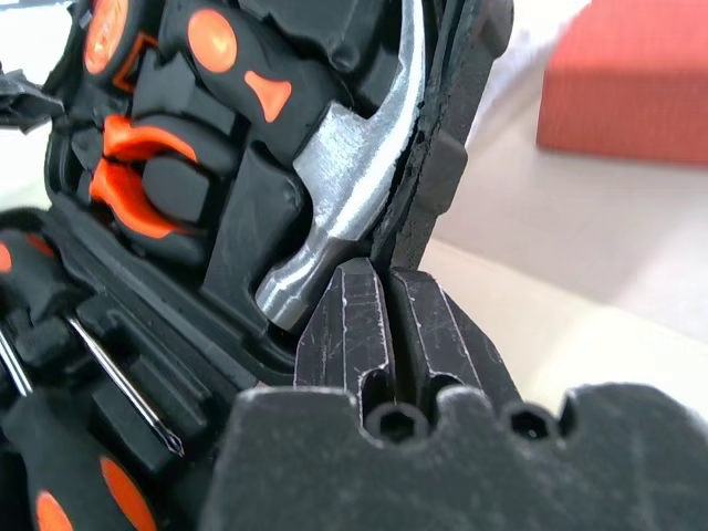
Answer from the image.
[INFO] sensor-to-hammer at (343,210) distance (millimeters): 107
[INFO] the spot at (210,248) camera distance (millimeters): 151
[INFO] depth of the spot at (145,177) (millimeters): 169
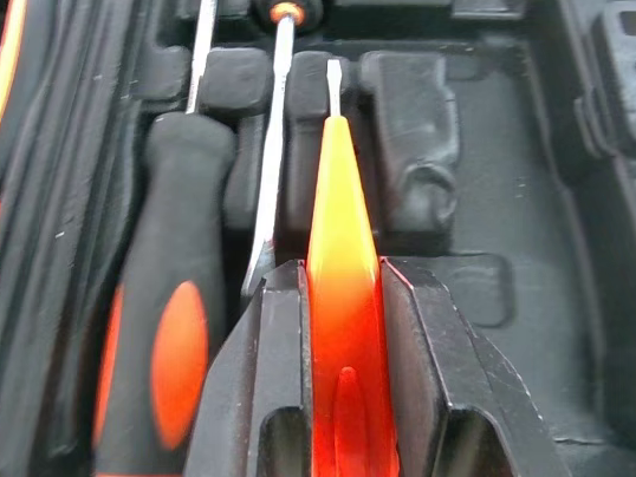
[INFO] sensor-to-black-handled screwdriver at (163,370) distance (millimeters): 89
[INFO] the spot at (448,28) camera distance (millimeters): 141
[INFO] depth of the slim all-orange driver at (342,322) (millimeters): 88
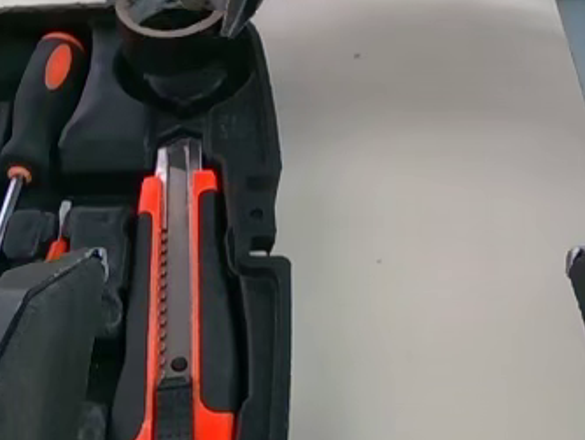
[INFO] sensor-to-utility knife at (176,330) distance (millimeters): 218
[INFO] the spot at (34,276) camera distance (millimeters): 85
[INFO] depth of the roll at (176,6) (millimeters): 292
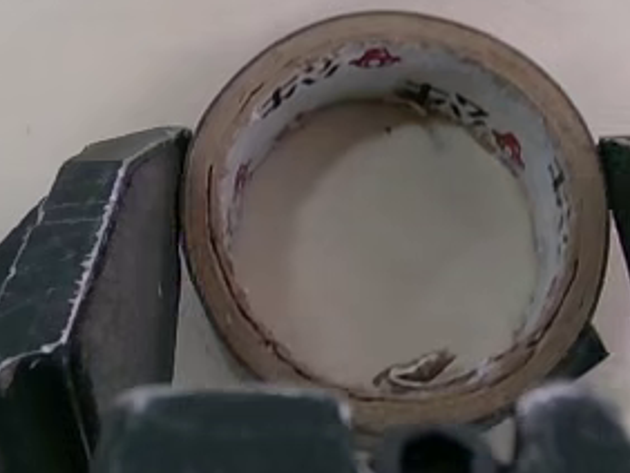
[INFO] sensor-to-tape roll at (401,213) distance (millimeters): 114
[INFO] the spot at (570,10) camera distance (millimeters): 126
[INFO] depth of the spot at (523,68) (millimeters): 100
